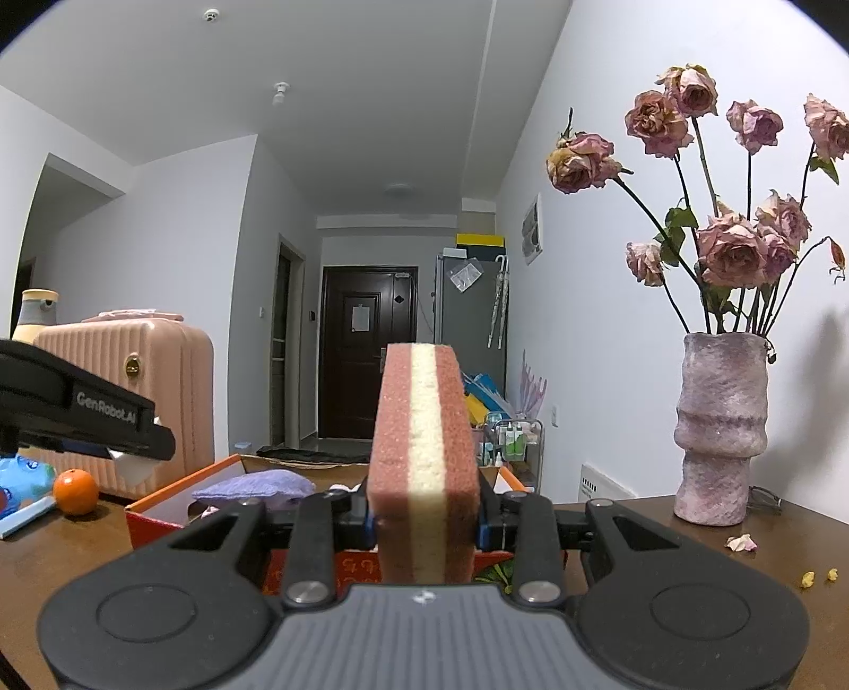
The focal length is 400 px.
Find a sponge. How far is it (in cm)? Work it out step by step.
Location: (423, 473)
Edge pixels: (370, 463), (476, 463)
Apparent size = 476 − 370 = 106 px
Physical size ≈ 2.9 cm
Depth = focal length × physical size / apparent size = 400 × 2.9 / 106 = 10.9 cm
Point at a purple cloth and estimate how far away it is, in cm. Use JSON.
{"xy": [281, 490], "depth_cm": 28.4}
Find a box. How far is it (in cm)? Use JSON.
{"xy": [152, 520], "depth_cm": 22.7}
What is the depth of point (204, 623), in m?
0.043
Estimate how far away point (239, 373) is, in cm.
276.3
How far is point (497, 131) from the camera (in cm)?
236.1
